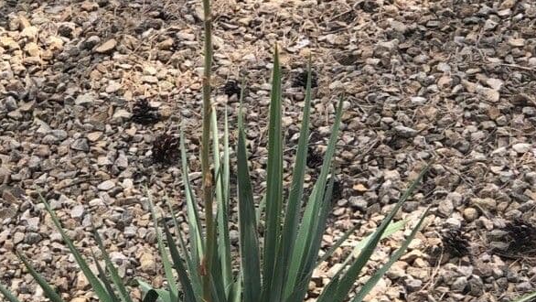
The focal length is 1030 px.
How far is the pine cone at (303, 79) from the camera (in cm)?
371.7
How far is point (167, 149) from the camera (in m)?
3.42
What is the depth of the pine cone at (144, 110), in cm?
357.2
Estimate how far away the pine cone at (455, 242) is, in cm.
298.2
